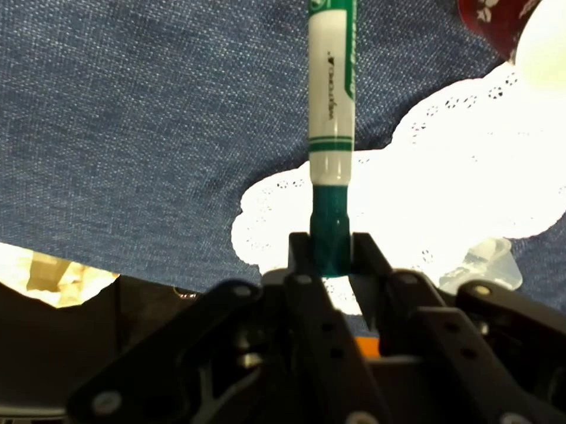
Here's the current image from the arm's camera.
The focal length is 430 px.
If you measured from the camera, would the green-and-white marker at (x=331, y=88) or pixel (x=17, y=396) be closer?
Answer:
green-and-white marker at (x=331, y=88)
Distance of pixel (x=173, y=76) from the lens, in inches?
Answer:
13.4
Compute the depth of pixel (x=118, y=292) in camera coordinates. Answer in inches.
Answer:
31.9
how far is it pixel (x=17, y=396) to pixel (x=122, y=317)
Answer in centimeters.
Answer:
21.3
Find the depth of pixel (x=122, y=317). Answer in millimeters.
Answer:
792
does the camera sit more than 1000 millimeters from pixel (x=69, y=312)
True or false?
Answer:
False
